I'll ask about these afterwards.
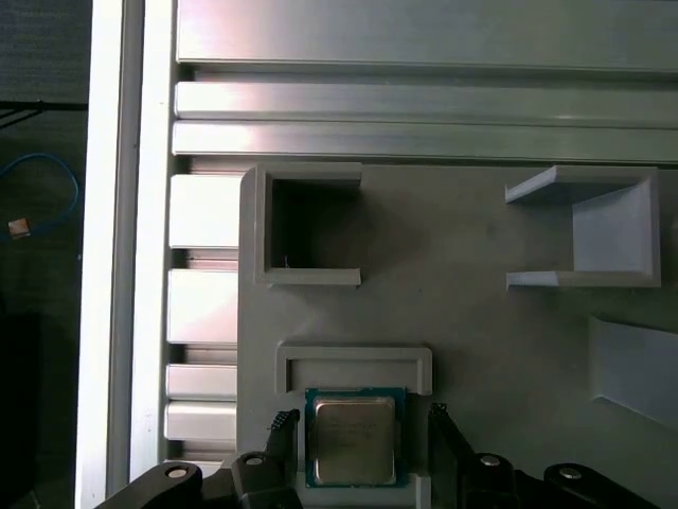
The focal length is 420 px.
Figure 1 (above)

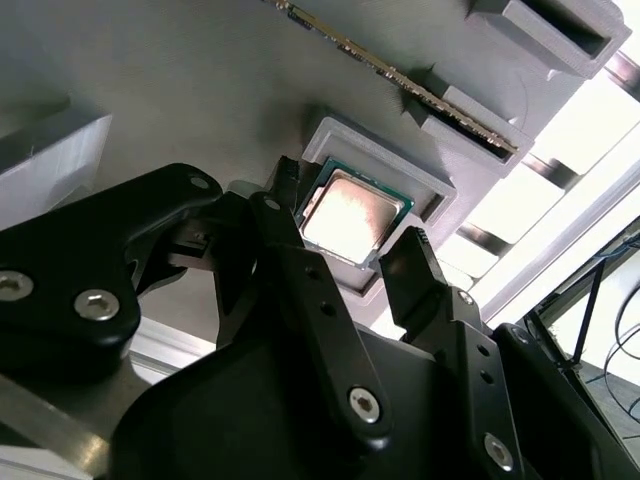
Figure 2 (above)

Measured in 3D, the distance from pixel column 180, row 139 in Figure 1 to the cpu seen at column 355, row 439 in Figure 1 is 14.0 centimetres.
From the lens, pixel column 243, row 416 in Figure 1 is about 16.7 centimetres away.
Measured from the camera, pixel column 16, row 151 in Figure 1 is 104.8 centimetres away.
